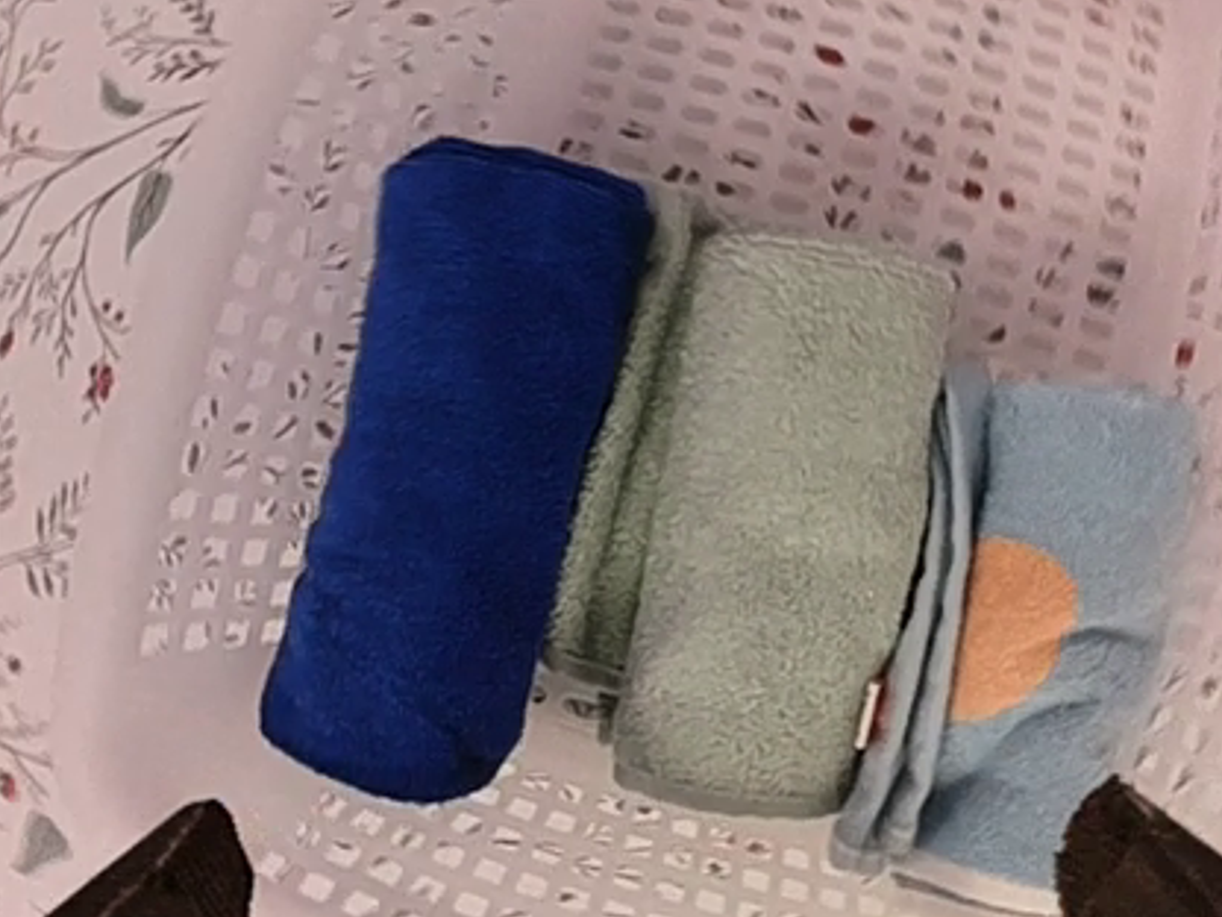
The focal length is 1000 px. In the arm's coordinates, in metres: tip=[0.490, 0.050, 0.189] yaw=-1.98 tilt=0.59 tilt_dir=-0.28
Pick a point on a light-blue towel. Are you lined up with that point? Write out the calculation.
Light-blue towel: pixel (1091, 465)
Where the gripper would land: (704, 662)
Gap right in the picture ≈ 0.090 m
Gap up in the picture ≈ 0.040 m
Picture right, in the arm's axes = (cos(yaw), sin(yaw)) = (cos(-1.98), sin(-1.98)) = (-0.398, -0.917)
Picture up, in the arm's axes = (-sin(yaw), cos(yaw)) = (0.917, -0.398)
Move = gap right × picture right + gap up × picture up = 0.090 × (-0.398, -0.917) + 0.040 × (0.917, -0.398) = (0.001, -0.098) m
New position = tip + move = (0.490, 0.050) + (0.001, -0.098) = (0.491, -0.048) m
Distance to move = √(0.001² + (-0.098)²) = 0.098 m
Lined up (within 0.02 m)? 0.098 ≥ 0.02, so no
